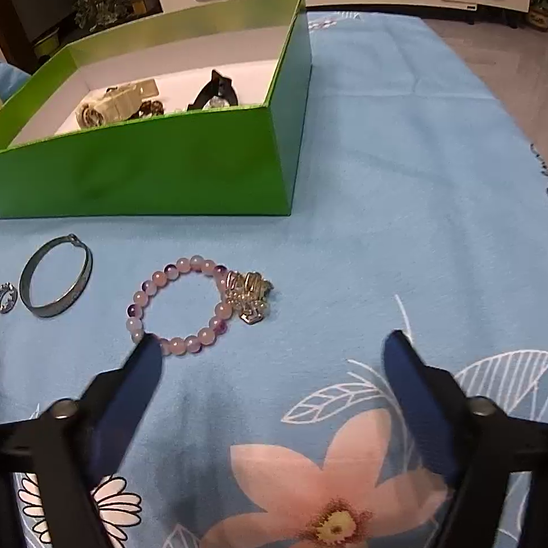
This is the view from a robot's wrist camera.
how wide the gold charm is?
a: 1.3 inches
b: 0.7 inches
b: 0.7 inches
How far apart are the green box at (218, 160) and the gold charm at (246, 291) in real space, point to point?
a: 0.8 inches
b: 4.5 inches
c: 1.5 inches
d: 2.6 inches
d: 2.6 inches
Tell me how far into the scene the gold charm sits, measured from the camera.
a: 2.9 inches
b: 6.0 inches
b: 6.0 inches
